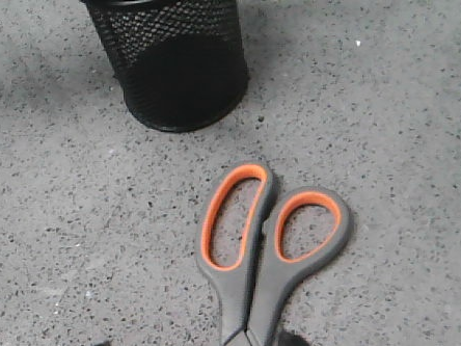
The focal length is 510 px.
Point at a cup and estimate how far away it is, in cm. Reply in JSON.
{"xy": [174, 57], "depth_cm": 27.5}
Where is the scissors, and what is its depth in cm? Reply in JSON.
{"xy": [248, 313], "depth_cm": 25.0}
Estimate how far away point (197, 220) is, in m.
0.288
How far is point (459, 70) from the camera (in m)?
0.304
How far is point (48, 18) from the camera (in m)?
0.390
